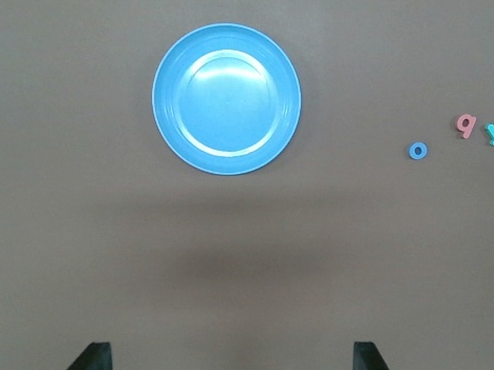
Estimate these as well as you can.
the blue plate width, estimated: 7.8 inches.
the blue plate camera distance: 22.0 inches.
